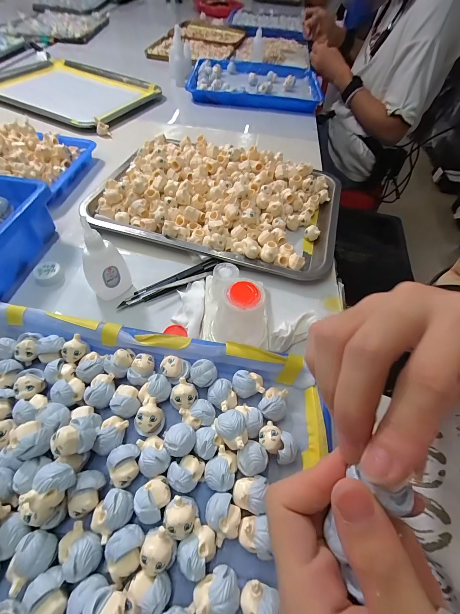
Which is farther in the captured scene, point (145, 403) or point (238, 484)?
point (145, 403)

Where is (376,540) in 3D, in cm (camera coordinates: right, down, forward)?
(5.1, 8.1, 9.5)

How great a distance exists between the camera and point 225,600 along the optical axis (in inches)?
6.52

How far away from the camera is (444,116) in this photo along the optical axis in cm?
185.9

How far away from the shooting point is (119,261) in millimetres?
299

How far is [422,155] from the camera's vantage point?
6.374 feet

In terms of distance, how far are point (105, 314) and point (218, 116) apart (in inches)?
24.43

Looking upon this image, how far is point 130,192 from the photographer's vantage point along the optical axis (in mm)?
375

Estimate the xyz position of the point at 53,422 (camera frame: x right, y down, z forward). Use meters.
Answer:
(-0.136, 0.089, 0.212)

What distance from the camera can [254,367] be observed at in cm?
25.9

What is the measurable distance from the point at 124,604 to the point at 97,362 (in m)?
0.162

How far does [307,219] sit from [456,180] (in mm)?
2206

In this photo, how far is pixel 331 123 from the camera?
0.902 m

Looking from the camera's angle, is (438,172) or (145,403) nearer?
(145,403)

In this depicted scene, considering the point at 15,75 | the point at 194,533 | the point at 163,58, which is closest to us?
the point at 194,533

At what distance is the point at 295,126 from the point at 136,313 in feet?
2.085

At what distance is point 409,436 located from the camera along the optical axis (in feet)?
0.330

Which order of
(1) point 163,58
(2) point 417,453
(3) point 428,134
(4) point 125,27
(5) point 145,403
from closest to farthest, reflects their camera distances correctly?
(2) point 417,453
(5) point 145,403
(1) point 163,58
(4) point 125,27
(3) point 428,134

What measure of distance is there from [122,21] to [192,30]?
0.288m

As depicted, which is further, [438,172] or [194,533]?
[438,172]

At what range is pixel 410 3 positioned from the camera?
647 mm

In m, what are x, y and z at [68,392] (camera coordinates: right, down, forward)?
(-0.134, 0.071, 0.228)

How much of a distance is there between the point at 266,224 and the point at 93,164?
34.0cm
